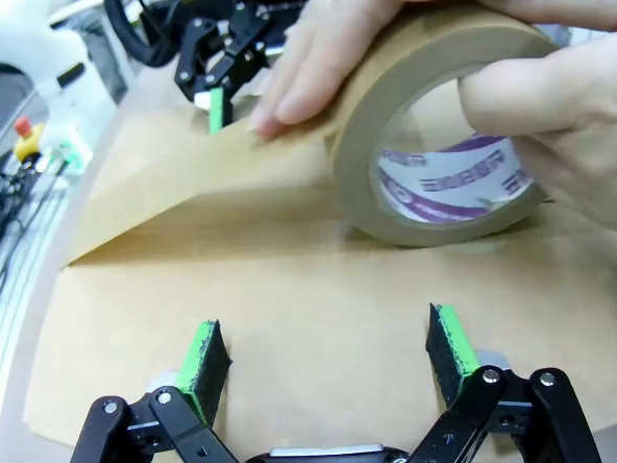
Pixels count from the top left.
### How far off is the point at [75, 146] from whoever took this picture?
About 0.593 m

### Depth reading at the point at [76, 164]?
About 0.612 m

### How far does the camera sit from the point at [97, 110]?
About 0.594 m

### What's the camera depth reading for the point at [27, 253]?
About 0.527 m

